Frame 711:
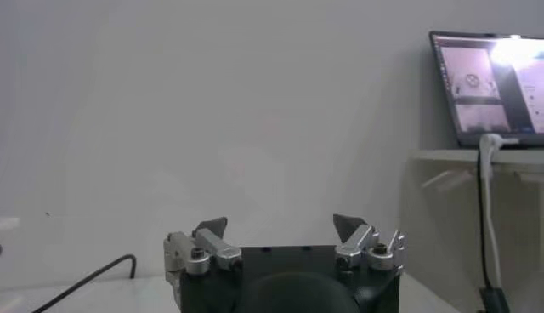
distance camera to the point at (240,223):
546 millimetres.
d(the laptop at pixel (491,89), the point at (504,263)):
393 millimetres.
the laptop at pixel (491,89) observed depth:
562 millimetres.
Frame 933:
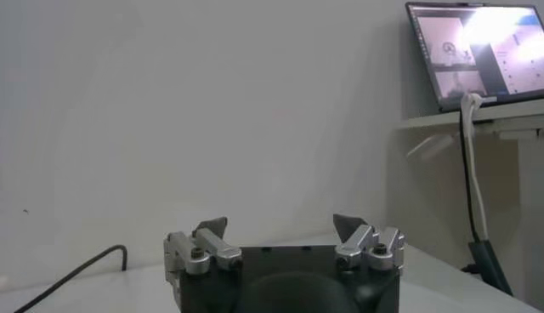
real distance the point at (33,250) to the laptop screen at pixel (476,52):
925 millimetres.
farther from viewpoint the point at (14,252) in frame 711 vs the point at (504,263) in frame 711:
The point at (504,263) in frame 711.
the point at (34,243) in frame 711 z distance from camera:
489 millimetres.
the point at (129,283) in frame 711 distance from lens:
493 millimetres.
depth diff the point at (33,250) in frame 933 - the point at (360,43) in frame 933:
-116 millimetres.
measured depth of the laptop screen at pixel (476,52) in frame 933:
586 millimetres.
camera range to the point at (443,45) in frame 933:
572 millimetres.
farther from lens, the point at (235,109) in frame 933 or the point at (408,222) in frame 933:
The point at (408,222) in frame 933.
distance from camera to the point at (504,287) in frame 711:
636 millimetres.
